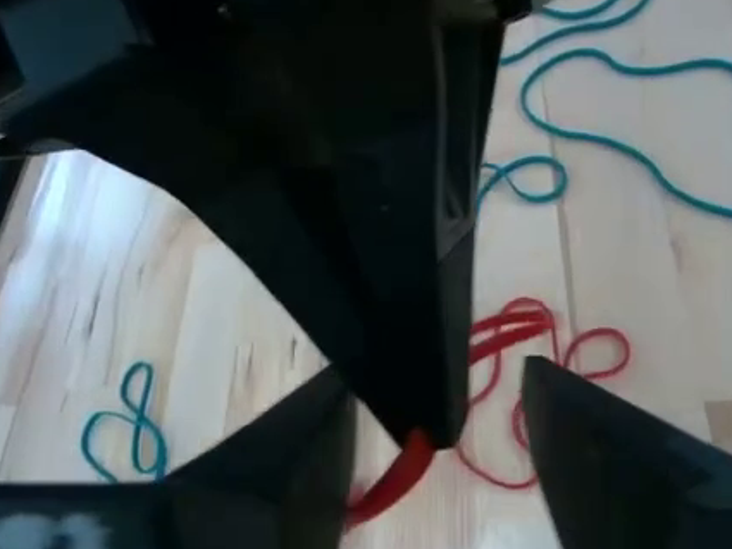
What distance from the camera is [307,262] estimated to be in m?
0.08

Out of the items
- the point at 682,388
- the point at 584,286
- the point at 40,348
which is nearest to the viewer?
the point at 682,388

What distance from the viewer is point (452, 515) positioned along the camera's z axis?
0.22 m

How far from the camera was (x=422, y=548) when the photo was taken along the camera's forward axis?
0.22 metres

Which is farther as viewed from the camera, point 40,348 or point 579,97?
point 40,348

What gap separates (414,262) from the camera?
7.8 centimetres

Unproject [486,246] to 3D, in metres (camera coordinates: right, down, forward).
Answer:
(0.057, -0.013, 0.263)

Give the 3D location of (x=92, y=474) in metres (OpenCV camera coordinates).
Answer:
(-0.153, 0.112, 0.317)

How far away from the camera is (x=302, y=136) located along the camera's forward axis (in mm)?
82

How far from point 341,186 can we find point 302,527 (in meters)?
0.04

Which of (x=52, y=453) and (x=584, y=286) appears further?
(x=52, y=453)

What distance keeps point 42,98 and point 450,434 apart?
7.5 centimetres

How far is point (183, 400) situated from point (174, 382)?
0.045ft

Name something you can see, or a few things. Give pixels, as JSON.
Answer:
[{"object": "red rubber band", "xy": [400, 475]}]

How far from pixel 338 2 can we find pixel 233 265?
285 millimetres

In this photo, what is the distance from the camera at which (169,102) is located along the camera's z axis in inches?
2.83

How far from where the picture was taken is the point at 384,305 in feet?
0.27

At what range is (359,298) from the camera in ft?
0.28
